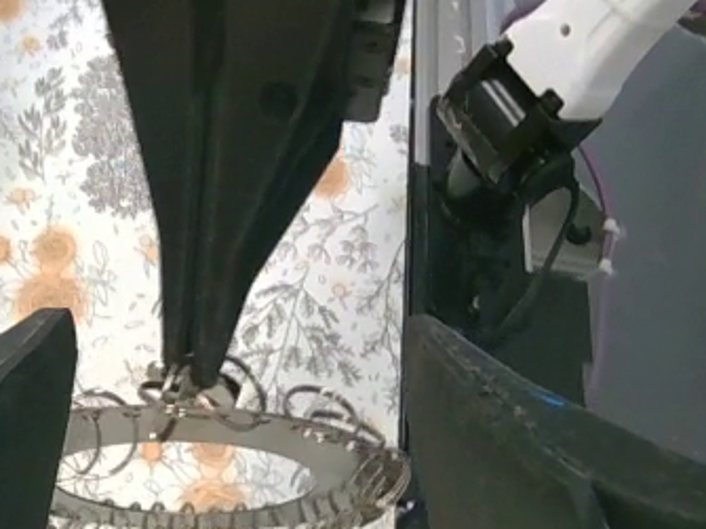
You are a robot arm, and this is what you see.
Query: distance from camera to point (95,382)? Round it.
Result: 51cm or so.
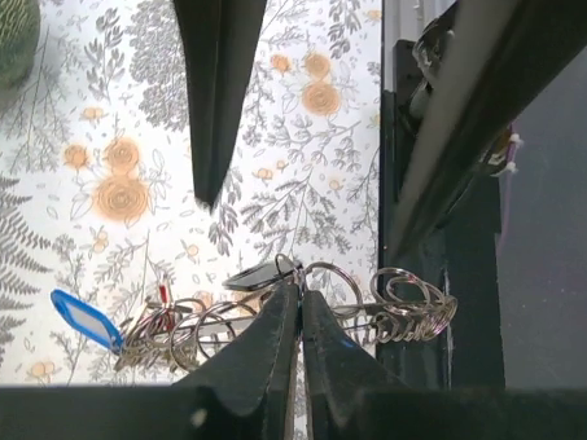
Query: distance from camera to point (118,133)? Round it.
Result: 47cm or so.
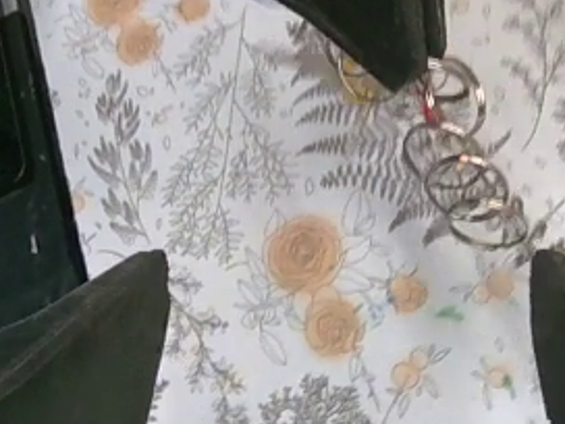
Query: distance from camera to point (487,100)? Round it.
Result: 41cm or so.
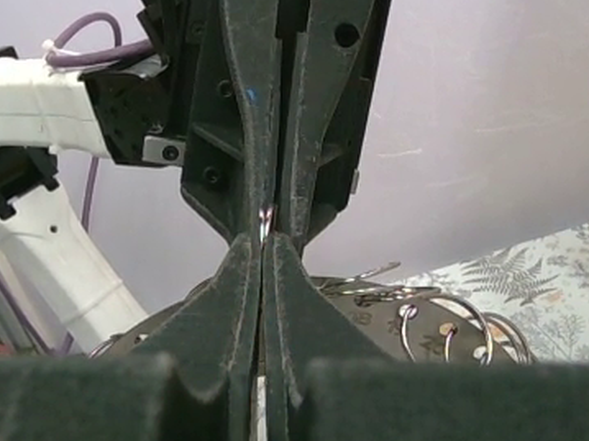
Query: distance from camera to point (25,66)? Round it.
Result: 42cm or so.
